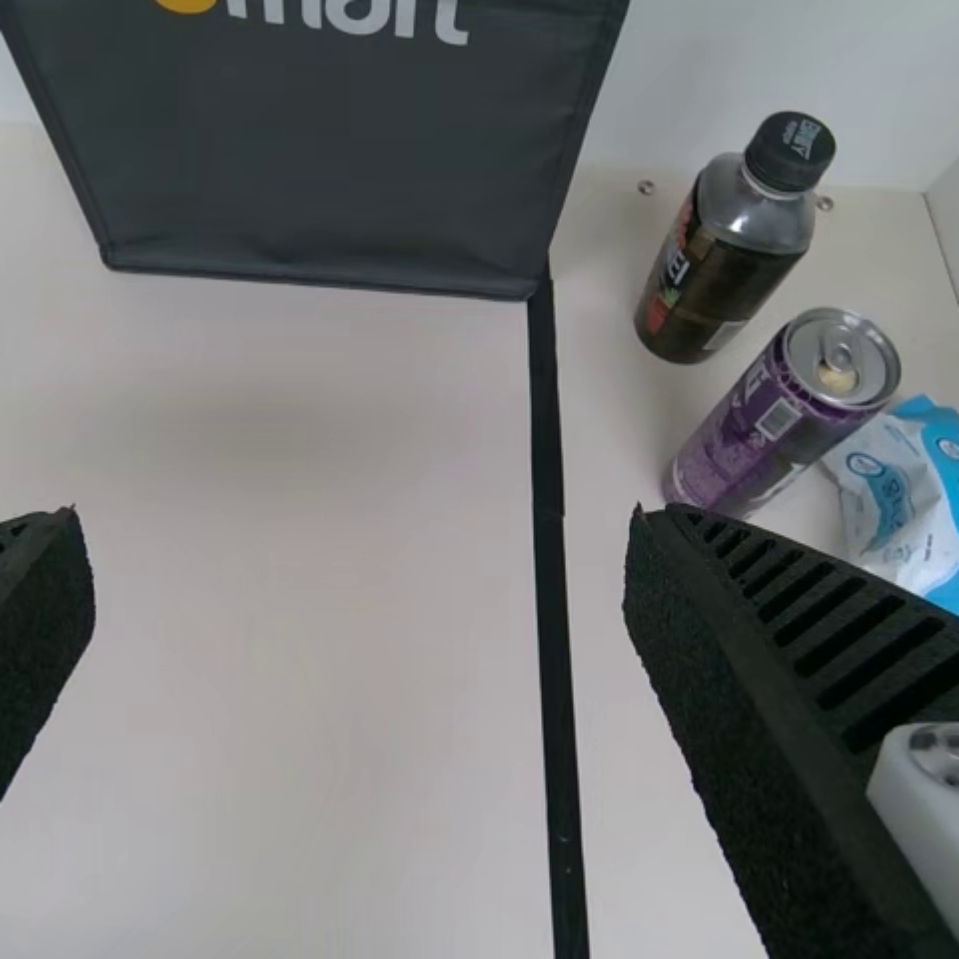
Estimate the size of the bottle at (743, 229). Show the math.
Physical size ≈ 16.7 cm
Edges: (677, 362), (801, 114)
Size in pixels = √((801 − 677)² + (362 − 114)²) = 277 px
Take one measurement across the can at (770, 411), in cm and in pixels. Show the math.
Physical size ≈ 5.3 cm
Edges: (738, 380), (818, 459)
Size in pixels = √((818 − 738)² + (459 − 380)²) = 112 px
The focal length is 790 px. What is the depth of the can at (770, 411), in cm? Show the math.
Depth = focal length × physical size ÷ size in pixels = 790 × 5.3 ÷ 112 = 37.4 cm
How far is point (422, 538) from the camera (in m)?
0.464
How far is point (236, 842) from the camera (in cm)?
38.8
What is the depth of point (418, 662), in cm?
43.2
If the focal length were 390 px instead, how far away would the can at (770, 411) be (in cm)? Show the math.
Depth = focal length × physical size ÷ size in pixels = 390 × 5.3 ÷ 112 = 18.5 cm
